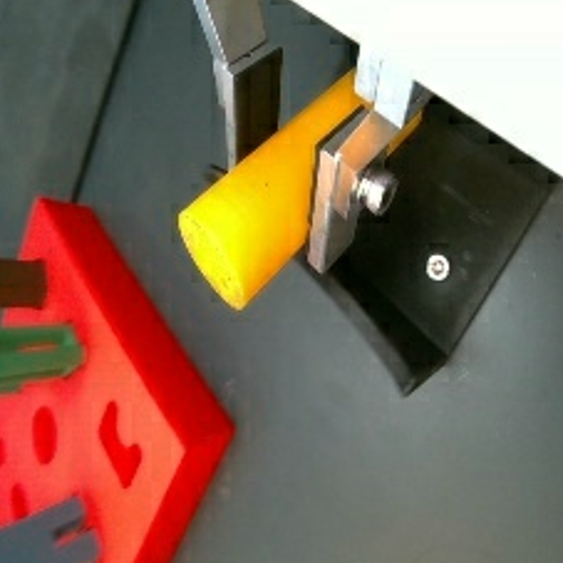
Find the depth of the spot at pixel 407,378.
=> ~14.1cm
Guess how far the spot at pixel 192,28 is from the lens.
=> ~30.1cm
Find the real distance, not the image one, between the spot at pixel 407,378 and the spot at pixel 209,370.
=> ~17.5cm
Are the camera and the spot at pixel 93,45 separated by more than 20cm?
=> yes
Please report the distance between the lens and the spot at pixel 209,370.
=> ~28.4cm
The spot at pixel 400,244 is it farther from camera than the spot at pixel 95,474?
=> no
